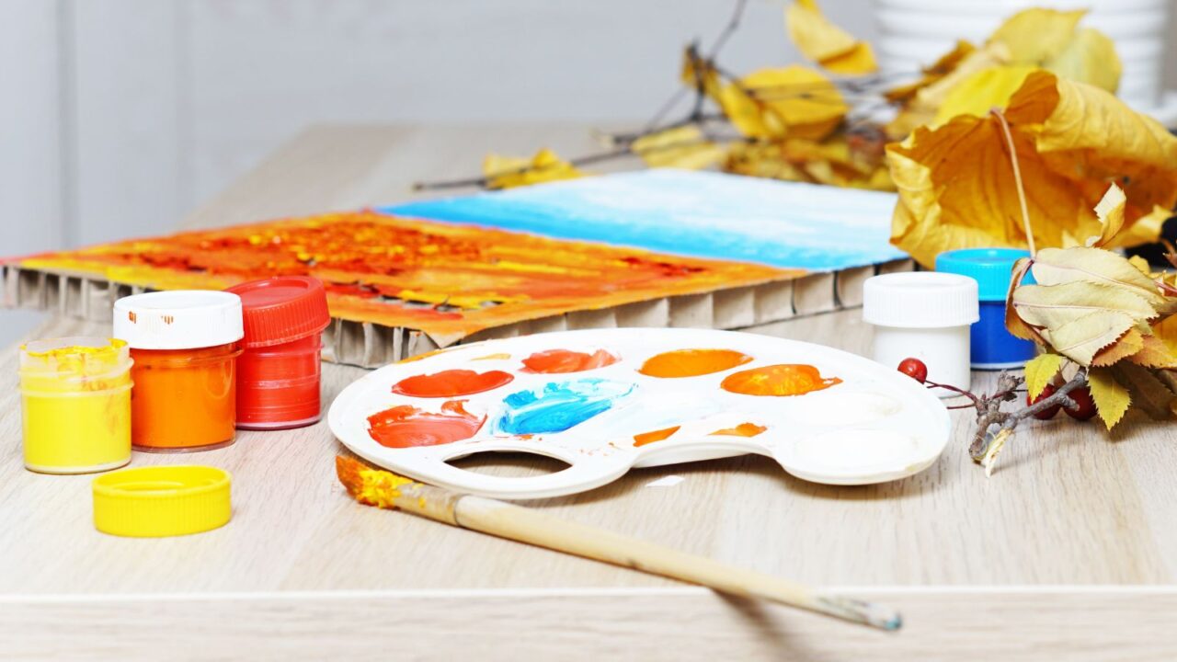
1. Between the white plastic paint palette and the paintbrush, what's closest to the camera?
paintbrush
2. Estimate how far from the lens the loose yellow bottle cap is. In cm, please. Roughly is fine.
66
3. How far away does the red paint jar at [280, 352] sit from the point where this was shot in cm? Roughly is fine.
76
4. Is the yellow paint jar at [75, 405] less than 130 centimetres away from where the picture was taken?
yes
